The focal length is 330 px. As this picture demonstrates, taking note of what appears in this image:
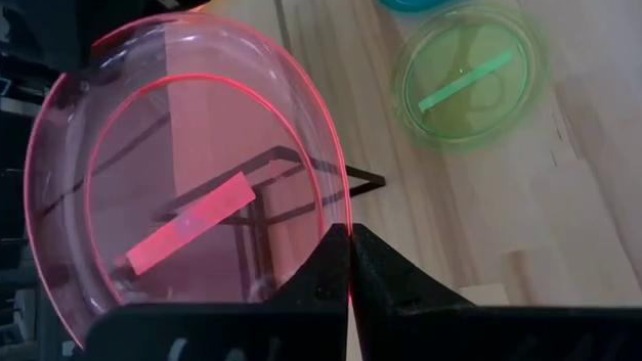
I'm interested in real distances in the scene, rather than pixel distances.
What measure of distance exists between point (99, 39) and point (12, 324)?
3993 millimetres

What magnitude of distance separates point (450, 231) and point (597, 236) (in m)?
0.119

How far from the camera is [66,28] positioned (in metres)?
0.126

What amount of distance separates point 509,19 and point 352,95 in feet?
0.611

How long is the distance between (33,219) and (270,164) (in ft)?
0.364

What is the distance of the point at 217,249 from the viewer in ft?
0.427

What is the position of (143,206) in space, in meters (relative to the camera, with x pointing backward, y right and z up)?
(-0.138, -0.074, -0.011)

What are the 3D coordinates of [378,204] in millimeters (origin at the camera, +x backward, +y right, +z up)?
(-393, 68, -28)

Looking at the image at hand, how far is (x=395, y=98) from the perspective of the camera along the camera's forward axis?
39.4 cm

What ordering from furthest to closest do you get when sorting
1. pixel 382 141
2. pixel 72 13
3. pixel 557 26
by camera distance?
pixel 382 141 > pixel 557 26 > pixel 72 13

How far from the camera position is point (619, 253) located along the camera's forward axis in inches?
10.26

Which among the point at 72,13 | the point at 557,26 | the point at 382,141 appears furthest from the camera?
the point at 382,141

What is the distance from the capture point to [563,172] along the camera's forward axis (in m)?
0.288

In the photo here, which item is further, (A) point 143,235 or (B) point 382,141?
(B) point 382,141

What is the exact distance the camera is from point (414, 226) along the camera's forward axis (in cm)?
36.4

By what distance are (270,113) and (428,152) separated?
0.910 feet

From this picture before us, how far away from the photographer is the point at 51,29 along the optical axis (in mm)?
127

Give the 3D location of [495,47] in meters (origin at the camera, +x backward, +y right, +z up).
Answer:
(-0.333, 0.176, 0.135)

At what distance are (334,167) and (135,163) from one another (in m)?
0.087

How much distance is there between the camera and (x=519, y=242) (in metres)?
0.302

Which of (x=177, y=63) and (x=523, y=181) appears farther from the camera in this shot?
(x=523, y=181)

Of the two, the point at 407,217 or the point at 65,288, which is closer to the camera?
the point at 65,288

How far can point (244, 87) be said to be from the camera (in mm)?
125
